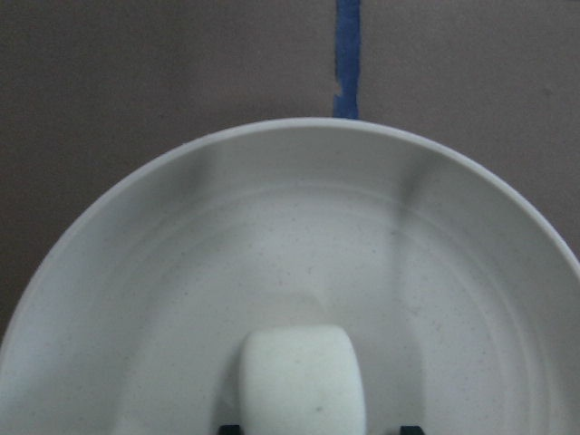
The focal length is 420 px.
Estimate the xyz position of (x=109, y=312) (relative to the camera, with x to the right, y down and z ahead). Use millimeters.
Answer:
(-62, 32, 145)

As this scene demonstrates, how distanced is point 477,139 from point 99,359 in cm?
16.0

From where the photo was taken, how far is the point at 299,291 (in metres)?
0.153

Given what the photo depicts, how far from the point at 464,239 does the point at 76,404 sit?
146mm

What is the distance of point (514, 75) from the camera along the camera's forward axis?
0.537 ft

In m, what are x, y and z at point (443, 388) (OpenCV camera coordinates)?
(0.056, 0.062, 0.155)

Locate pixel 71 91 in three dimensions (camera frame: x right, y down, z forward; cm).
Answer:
(-8.2, -4.8, 15.6)

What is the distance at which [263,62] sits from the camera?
0.523 feet

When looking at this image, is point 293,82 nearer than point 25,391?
No

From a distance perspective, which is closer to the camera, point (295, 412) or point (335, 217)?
point (295, 412)

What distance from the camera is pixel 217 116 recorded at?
0.158 m

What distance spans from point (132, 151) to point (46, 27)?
0.057 m

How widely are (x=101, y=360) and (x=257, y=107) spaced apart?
4.17 inches

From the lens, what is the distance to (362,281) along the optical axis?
0.155 metres

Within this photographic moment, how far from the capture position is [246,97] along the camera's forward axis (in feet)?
0.522

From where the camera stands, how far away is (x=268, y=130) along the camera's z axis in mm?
132

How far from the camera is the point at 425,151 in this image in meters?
0.138

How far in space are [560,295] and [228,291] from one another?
11.5cm

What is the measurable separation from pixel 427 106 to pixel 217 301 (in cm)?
10.8

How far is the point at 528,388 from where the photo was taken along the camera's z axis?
152 mm
